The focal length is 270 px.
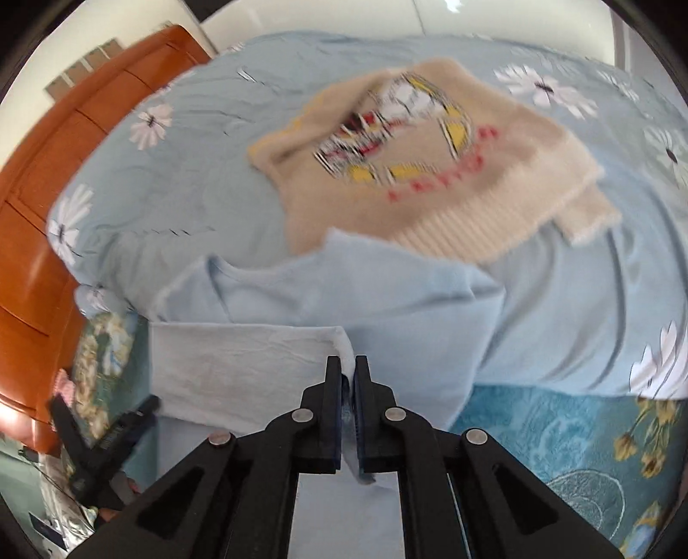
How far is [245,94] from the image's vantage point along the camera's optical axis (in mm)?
518

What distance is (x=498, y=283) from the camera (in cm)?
14.9

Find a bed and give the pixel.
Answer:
(572, 301)

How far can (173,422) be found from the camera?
0.802 feet

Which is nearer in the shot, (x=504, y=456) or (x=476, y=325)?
(x=504, y=456)

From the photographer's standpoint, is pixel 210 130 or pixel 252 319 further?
pixel 210 130

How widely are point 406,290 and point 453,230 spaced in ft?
0.20

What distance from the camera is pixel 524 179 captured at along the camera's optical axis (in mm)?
164

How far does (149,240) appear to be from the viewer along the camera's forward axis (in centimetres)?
31.1

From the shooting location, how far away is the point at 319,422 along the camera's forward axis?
0.08 metres

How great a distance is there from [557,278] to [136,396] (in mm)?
532

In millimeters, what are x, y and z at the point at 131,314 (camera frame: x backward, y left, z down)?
(-397, 415, 38)

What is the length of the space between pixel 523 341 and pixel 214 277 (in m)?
0.27

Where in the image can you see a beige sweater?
[430, 171]

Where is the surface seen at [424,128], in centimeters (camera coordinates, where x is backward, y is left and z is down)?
(-24.6, -9.2, -18.9)

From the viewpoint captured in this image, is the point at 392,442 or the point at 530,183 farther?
the point at 530,183

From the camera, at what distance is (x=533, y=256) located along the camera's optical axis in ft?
0.48

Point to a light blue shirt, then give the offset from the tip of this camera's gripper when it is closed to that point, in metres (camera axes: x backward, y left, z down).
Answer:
[366, 301], offset (-0.039, -0.014, -0.033)

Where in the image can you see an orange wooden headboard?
[27, 247]

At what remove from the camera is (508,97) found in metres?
0.20

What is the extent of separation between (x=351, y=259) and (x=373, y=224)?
4.6cm
